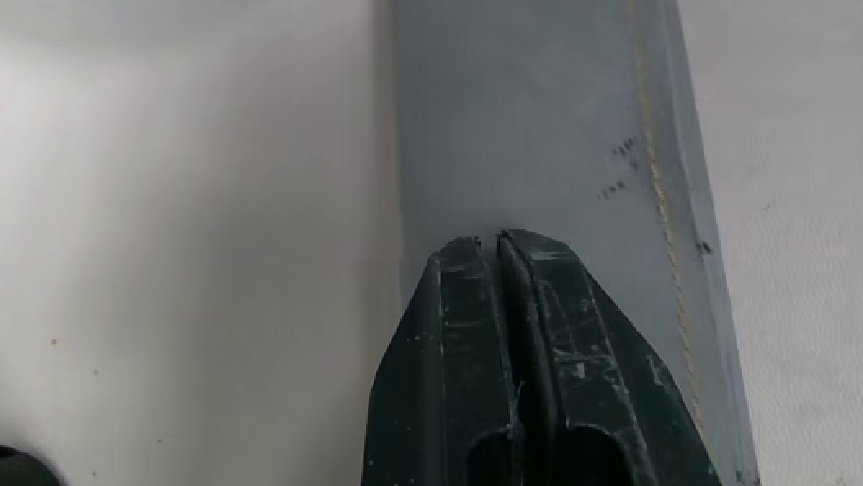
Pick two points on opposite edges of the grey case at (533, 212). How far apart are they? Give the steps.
Real size: about 5.2 cm
Edges: (403, 235), (706, 183)
Size in the image = sqrt((706 - 403)^2 + (235 - 183)^2) = 307 px
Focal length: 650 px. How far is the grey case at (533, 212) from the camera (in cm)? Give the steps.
Depth = focal length * real size / size in the image = 650 * 5.2 / 307 = 11.0 cm
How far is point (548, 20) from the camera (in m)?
0.114
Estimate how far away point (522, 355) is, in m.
0.073
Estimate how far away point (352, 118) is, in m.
0.148
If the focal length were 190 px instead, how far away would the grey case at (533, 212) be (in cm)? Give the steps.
Depth = focal length * real size / size in the image = 190 * 5.2 / 307 = 3.2 cm
